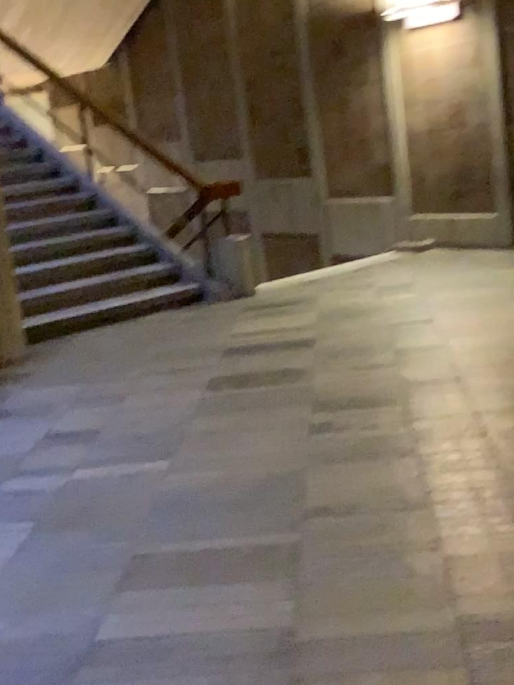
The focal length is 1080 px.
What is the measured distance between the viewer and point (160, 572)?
3.52m

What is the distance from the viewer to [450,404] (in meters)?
4.85

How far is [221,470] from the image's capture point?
436cm

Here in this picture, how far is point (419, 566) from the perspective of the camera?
10.9 ft

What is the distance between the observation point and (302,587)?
3303 millimetres

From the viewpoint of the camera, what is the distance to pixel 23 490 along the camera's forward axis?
4.43m
